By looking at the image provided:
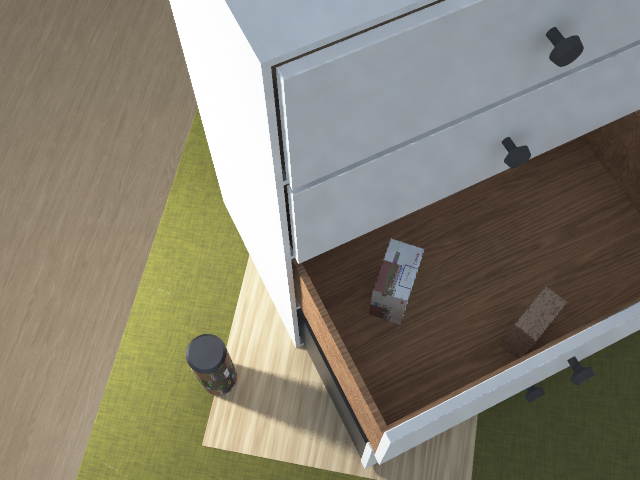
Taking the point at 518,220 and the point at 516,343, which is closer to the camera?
the point at 516,343

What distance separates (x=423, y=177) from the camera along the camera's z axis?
0.729 m

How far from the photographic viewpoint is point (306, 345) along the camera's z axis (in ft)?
3.441

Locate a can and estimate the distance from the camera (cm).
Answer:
(211,364), 93.2 cm

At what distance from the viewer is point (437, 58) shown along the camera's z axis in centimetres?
55.0

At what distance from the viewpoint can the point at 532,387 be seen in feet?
3.155

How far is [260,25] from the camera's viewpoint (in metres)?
0.491

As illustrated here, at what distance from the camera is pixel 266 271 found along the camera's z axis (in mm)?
1010

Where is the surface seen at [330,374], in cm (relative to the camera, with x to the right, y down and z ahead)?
(1.3, 17.2, 92.9)

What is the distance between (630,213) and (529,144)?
0.912 feet

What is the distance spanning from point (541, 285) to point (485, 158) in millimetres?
250

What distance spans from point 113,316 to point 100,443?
3.201 feet

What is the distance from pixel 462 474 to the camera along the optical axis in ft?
3.288

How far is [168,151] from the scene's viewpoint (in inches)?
85.82

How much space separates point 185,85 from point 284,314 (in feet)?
4.706

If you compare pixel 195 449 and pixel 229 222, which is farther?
pixel 229 222

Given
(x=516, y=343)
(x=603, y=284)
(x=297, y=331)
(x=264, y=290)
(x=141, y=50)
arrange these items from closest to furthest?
(x=516, y=343), (x=603, y=284), (x=297, y=331), (x=264, y=290), (x=141, y=50)

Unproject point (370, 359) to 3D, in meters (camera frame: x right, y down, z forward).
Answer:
(0.062, 0.147, 0.893)
